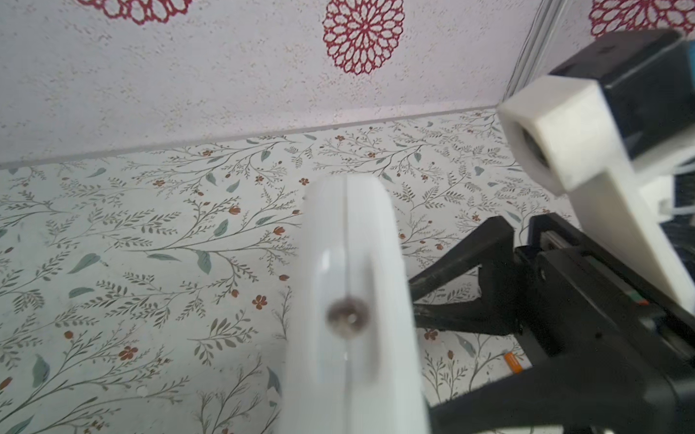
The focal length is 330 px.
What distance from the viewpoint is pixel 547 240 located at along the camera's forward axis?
0.544 ft

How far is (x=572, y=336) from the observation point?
13.4 cm

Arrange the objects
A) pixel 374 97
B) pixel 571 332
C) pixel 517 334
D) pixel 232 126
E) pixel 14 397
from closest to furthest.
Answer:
pixel 571 332
pixel 517 334
pixel 14 397
pixel 232 126
pixel 374 97

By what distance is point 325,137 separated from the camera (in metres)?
0.636

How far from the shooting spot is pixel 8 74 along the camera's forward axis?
46.6 cm

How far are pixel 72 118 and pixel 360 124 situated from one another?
0.481m

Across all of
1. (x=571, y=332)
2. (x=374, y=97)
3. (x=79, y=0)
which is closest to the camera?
(x=571, y=332)

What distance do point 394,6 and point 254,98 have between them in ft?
1.029

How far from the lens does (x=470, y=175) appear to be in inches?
23.32

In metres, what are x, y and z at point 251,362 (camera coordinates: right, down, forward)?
(-0.095, 0.136, 0.340)

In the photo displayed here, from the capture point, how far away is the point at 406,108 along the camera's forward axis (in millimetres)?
763

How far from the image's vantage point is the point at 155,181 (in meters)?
0.507

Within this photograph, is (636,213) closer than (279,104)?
Yes

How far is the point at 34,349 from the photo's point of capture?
0.334 m

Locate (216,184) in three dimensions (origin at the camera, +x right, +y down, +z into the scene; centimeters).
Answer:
(-19.9, -4.8, 51.4)

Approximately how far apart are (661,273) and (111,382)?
0.407 m

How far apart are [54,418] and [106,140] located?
41.6 centimetres

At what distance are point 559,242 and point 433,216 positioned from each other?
0.354 metres

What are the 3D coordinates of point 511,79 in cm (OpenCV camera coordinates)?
(43.9, -34.5, 83.2)

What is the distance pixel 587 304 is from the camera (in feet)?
0.382

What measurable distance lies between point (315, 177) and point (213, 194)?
0.155m

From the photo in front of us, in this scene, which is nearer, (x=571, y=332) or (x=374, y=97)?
(x=571, y=332)

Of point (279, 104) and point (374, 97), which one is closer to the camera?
point (279, 104)
